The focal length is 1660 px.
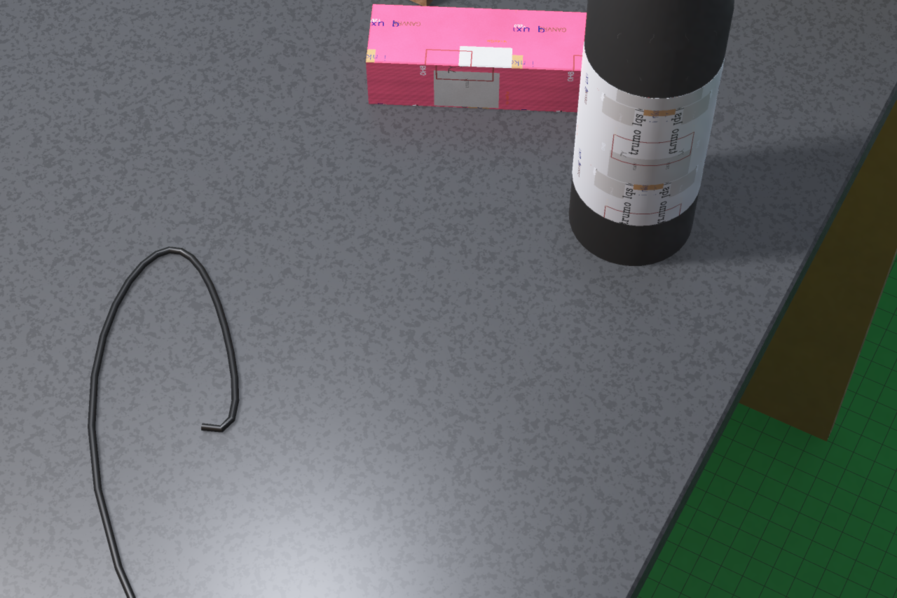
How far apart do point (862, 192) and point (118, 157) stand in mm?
841

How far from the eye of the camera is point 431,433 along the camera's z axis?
0.931 meters

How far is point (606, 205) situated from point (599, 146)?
47 mm

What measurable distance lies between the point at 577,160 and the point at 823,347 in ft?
3.129

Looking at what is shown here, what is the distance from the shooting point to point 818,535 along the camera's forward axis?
1904mm

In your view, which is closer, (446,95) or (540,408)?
(540,408)

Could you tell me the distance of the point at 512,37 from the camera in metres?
1.050

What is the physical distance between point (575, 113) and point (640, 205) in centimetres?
13.8

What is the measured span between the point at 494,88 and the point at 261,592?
0.361 metres

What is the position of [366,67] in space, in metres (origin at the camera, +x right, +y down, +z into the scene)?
(-0.051, -0.145, 1.043)

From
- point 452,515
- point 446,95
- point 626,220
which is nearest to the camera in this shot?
point 452,515

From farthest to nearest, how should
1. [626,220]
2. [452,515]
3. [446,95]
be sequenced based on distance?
1. [446,95]
2. [626,220]
3. [452,515]

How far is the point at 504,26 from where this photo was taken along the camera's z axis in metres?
1.055

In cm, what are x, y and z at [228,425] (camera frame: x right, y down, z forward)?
(-12.4, 7.1, 93.2)

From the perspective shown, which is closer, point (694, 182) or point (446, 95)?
point (694, 182)

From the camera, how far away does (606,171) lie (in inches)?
36.81

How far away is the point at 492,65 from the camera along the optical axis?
1036 mm

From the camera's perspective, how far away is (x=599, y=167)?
0.937 meters

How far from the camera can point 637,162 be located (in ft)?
3.011

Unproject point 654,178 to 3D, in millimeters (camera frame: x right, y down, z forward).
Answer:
(115, -67, 929)

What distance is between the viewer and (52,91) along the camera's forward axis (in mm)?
1079

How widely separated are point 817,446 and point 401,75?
1.083 meters

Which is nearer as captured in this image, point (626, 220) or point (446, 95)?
point (626, 220)
